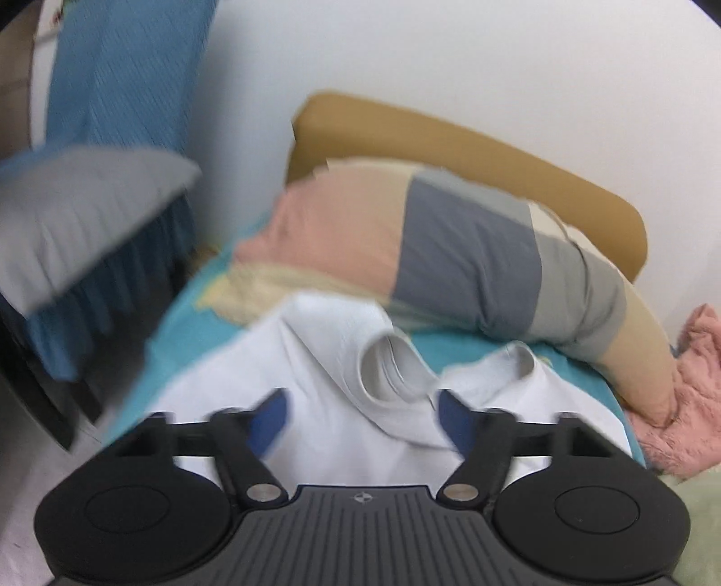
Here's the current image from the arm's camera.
Determine the distance from the spot at (x=616, y=243) to the spot at (x=619, y=161). Give it in mm. Tell me briefly.
About 209 millimeters.
Determine the distance from the spot at (x=168, y=298) to the spot at (x=247, y=279). Give it in mm. Tell me briefly.
About 669 millimeters.
Determine the distance from the spot at (x=504, y=384) to the spot at (x=497, y=297). Give it in mm. Tell me briefly.
About 74 millimeters.
Depth of the spot at (x=265, y=88) from the viewer in mm? Tell me briefly.
Approximately 572 millimeters.
